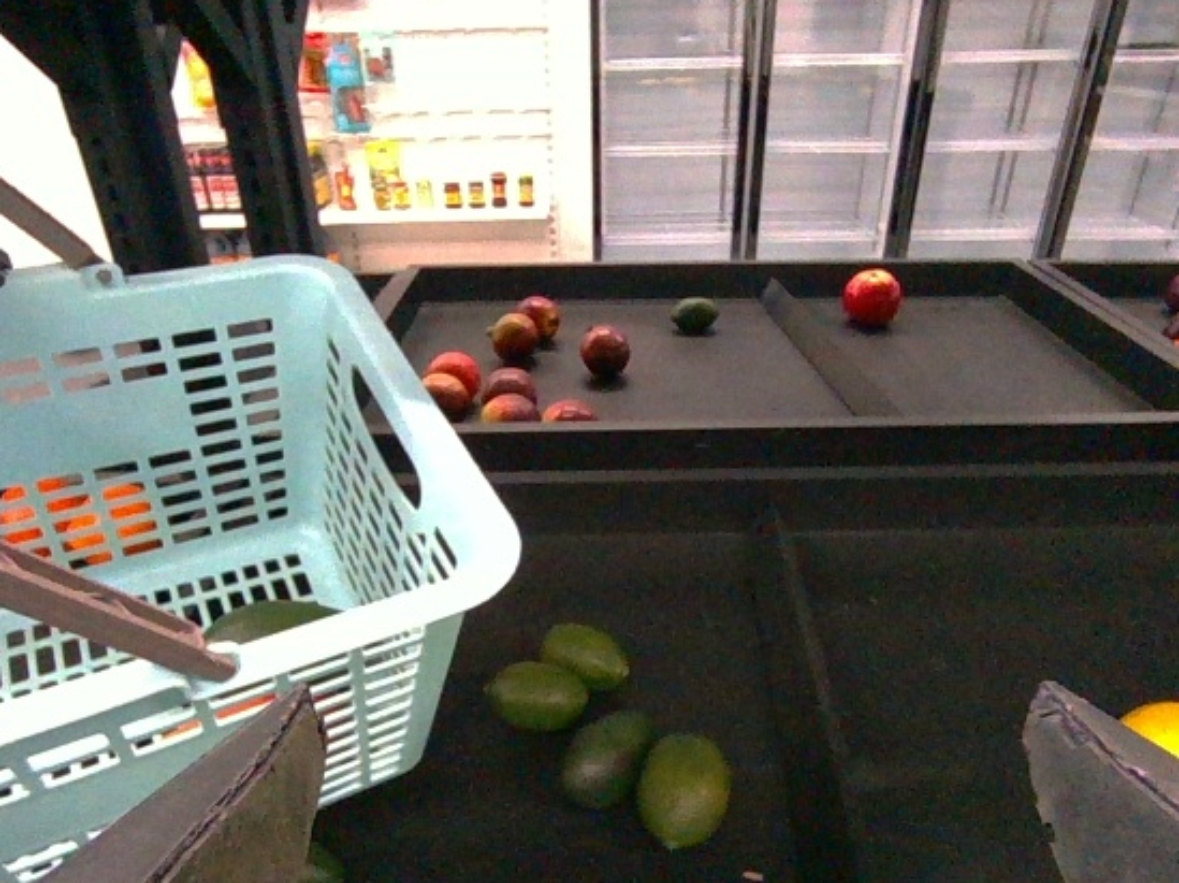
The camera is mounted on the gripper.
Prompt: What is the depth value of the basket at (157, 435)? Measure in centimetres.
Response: From where the picture was taken, the basket at (157, 435) is about 50.5cm away.

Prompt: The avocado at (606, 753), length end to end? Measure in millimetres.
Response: At full length, the avocado at (606, 753) measures close to 78mm.

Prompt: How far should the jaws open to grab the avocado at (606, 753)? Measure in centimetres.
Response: A grasp on the avocado at (606, 753) requires a jaw opening of about 5.3cm.

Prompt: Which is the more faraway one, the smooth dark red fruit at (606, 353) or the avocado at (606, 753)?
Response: For the smooth dark red fruit at (606, 353) versus the avocado at (606, 753), the deeper object is the smooth dark red fruit.

